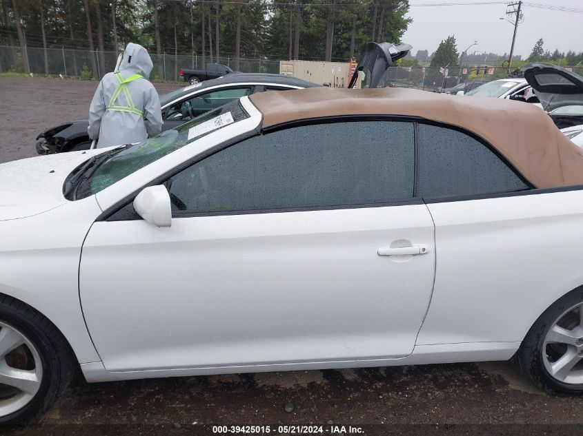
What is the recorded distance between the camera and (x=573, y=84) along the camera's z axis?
3861 millimetres

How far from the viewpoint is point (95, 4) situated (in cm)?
3878

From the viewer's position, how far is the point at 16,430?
2148 millimetres

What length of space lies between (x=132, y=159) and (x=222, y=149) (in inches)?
28.0

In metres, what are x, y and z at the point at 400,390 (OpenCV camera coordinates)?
(0.63, 0.99, 2.49)

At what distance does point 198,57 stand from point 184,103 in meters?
35.6

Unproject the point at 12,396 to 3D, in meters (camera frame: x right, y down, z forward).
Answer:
(-1.40, 0.90, 2.18)

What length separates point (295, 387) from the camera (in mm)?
2496

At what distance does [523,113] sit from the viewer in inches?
93.0

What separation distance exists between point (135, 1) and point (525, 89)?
47.1m

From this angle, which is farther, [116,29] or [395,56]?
[116,29]

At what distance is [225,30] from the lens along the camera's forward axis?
2052 inches

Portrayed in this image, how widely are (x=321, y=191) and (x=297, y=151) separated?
23 cm

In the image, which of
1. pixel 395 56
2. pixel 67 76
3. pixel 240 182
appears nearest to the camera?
pixel 240 182

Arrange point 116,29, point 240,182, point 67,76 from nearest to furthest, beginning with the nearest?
point 240,182
point 67,76
point 116,29

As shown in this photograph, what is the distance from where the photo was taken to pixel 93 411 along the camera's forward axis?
2.28m

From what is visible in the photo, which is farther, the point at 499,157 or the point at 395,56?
the point at 395,56

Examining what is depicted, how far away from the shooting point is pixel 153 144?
2648mm

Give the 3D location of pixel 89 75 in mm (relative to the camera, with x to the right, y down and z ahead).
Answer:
(-16029, -11324, 34406)

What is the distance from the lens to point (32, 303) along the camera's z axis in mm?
1918

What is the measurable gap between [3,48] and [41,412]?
40.1m

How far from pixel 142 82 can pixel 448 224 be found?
333cm

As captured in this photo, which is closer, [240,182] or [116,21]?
[240,182]
